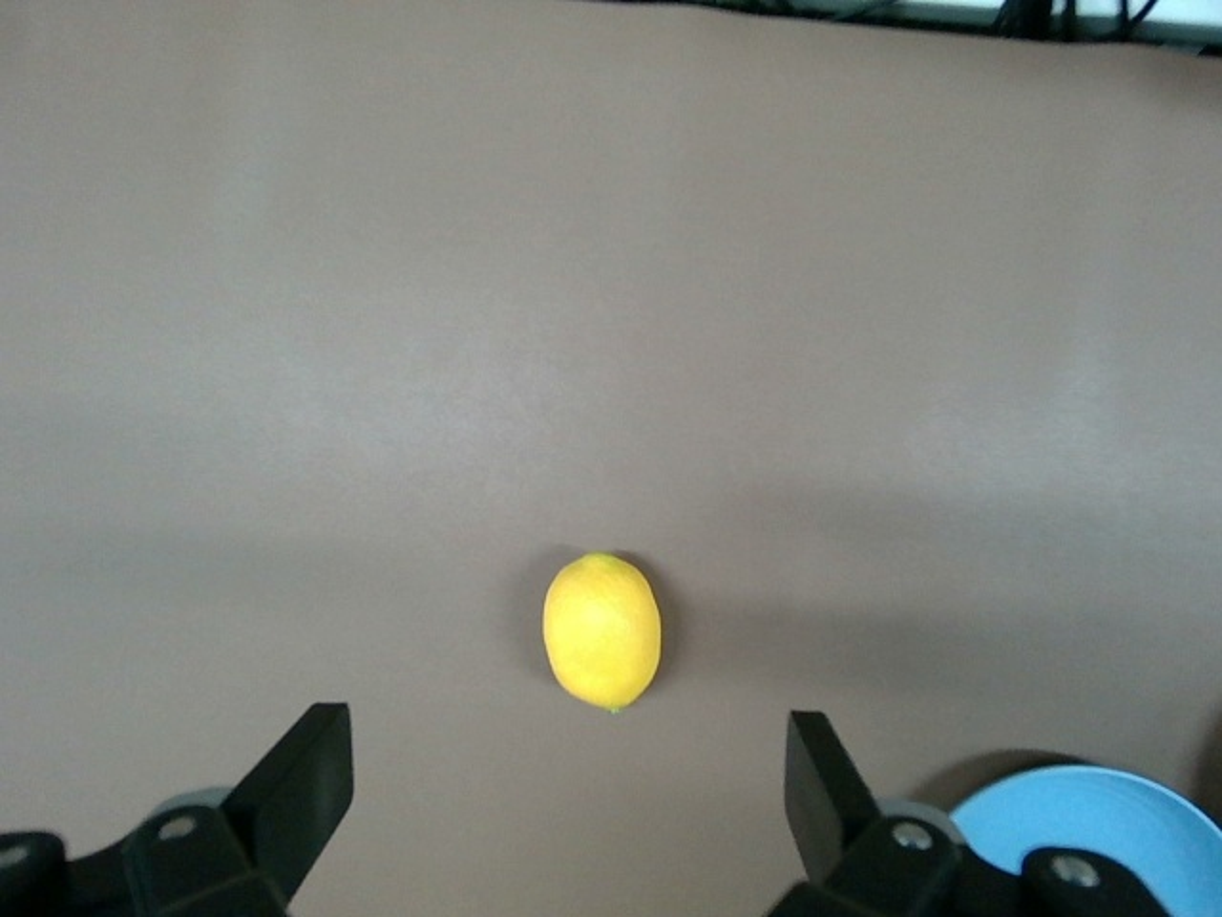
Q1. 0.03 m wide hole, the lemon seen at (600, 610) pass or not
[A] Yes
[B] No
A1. B

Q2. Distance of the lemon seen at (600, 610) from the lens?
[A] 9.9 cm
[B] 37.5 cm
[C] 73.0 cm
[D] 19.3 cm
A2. B

